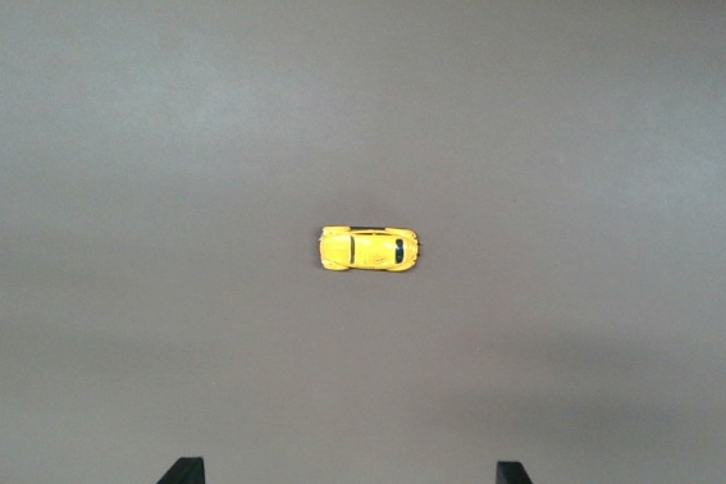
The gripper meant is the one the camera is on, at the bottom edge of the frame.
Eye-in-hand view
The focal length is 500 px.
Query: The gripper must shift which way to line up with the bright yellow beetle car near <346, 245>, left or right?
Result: left
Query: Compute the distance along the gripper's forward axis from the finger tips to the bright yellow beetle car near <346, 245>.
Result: 36.9 cm
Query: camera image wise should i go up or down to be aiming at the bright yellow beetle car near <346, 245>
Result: up
